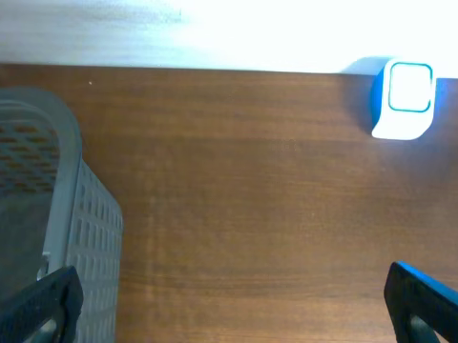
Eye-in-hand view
1. left or right of the gripper, the grey basket at (7, 141)? Use a full sentence.
To bring the tool in line with the grey basket at (7, 141), nudge it left.
2. From where this photo was taken, how far away is the grey basket at (7, 141) (cm)? Roughly is fine. Use a full sentence.
From the viewpoint of this photo, the grey basket at (7, 141) is 35 cm away.
